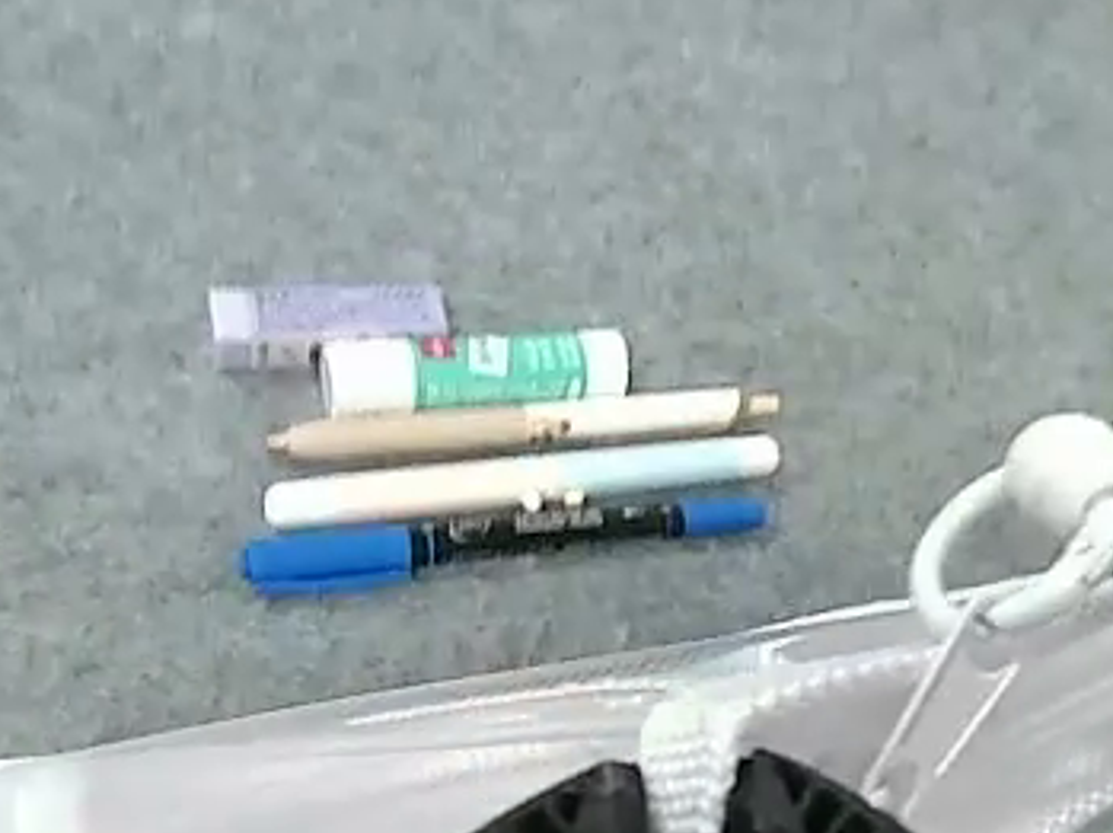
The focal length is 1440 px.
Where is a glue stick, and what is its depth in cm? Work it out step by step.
Location: (393, 375)
Opposite edges: (324, 379), (626, 358)
Apparent span = sqrt((626 - 324)^2 + (379 - 358)^2) = 303 px
Actual span ≈ 8.8 cm
Depth = focal length * actual span / apparent span = 1440 * 8.8 / 303 = 41.8 cm
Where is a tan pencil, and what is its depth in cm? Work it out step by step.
Location: (690, 413)
Opposite edges: (269, 448), (781, 407)
Apparent span = sqrt((781 - 269)^2 + (448 - 407)^2) = 514 px
Actual span ≈ 15.4 cm
Depth = focal length * actual span / apparent span = 1440 * 15.4 / 514 = 43.1 cm
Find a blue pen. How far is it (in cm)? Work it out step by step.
Location: (330, 560)
Opposite edges: (243, 569), (767, 519)
Apparent span = sqrt((767 - 243)^2 + (569 - 519)^2) = 526 px
Actual span ≈ 14.7 cm
Depth = focal length * actual span / apparent span = 1440 * 14.7 / 526 = 40.2 cm
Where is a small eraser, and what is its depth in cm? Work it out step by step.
Location: (266, 327)
Opposite edges: (212, 327), (448, 327)
Apparent span = 448 - 212 = 236 px
Actual span ≈ 6.4 cm
Depth = focal length * actual span / apparent span = 1440 * 6.4 / 236 = 39.1 cm
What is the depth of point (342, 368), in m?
0.404
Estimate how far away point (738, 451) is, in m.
0.437
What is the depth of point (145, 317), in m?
0.393
